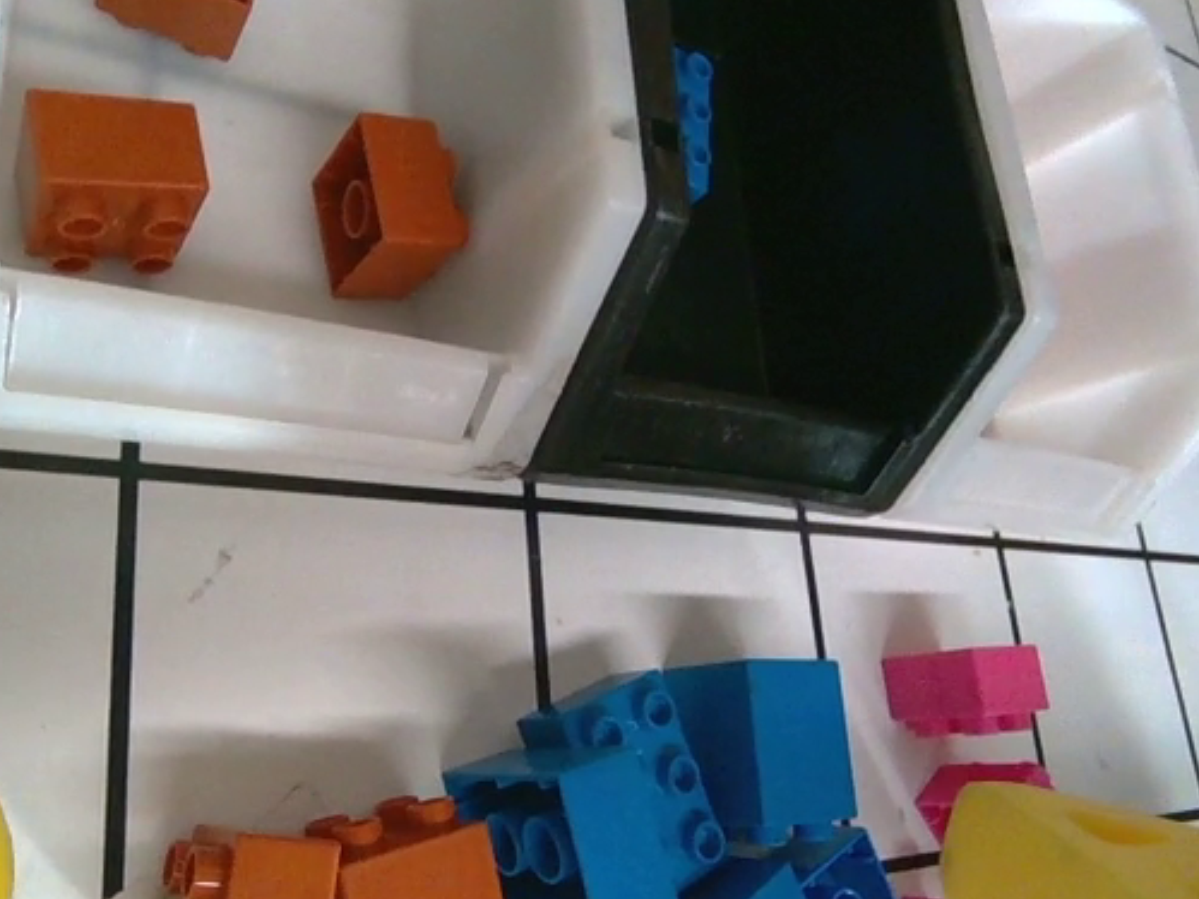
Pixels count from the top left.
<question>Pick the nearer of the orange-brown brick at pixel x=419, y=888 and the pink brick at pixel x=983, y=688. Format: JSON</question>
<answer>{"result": "orange-brown brick"}</answer>
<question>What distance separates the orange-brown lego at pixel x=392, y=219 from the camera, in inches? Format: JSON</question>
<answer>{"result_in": 8.1}</answer>
